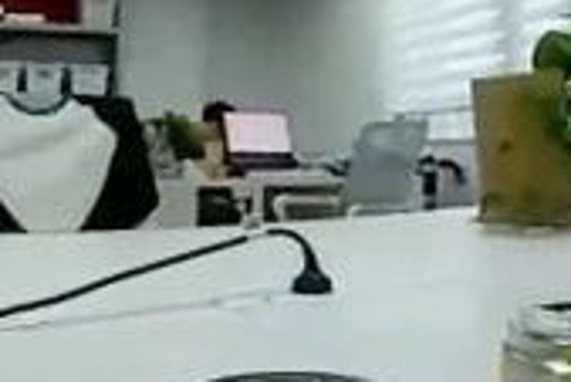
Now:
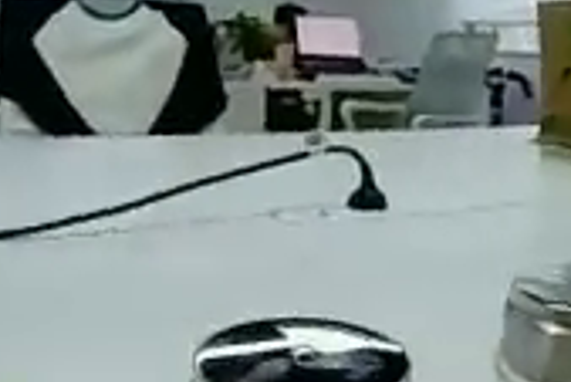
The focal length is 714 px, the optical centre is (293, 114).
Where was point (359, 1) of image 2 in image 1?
[286, 99]
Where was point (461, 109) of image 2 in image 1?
[394, 198]
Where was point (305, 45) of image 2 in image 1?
[235, 142]
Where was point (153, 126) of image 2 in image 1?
[84, 224]
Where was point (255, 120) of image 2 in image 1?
[187, 217]
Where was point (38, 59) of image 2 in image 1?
out of view
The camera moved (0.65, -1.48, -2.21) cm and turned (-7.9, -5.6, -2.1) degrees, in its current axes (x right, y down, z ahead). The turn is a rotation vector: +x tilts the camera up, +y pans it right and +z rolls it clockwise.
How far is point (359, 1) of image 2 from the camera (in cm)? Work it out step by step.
In image 1: (286, 99)
Lens distortion: small
Corrected for the turn = (286, 99) rotated by (7.9, 5.6, 2.1) degrees = (359, 0)
Disparity in y = 0 - 1 = -1 px, too small to triangulate
Depth ≈ 569.5 cm
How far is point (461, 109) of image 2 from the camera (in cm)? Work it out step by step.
In image 1: (394, 198)
Lens distortion: small
Corrected for the turn = (394, 198) rotated by (7.9, 5.6, 2.1) degrees = (464, 105)
Disparity in y = 105 - 109 = -4 px, too small to triangulate
Depth ≈ 289.5 cm
